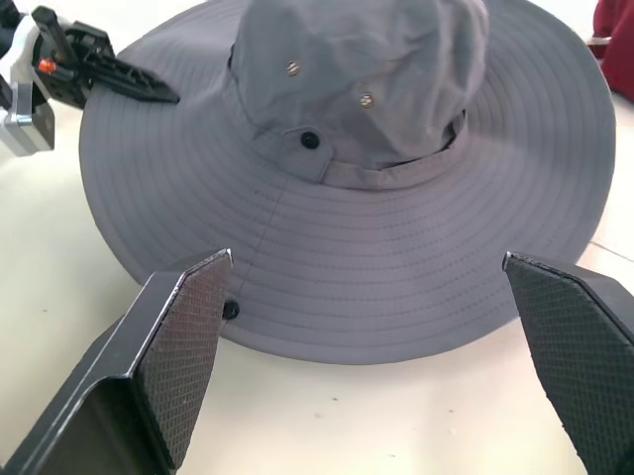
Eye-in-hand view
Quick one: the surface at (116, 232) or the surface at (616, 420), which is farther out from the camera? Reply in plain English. That's the surface at (116, 232).
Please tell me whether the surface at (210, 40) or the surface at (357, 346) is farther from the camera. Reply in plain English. Farther: the surface at (210, 40)
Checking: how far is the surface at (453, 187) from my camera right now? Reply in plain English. 194 millimetres from the camera.
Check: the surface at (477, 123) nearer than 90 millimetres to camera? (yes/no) No.
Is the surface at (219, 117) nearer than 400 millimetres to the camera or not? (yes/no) Yes.
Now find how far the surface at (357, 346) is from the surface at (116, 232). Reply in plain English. Best guess: 122 millimetres.
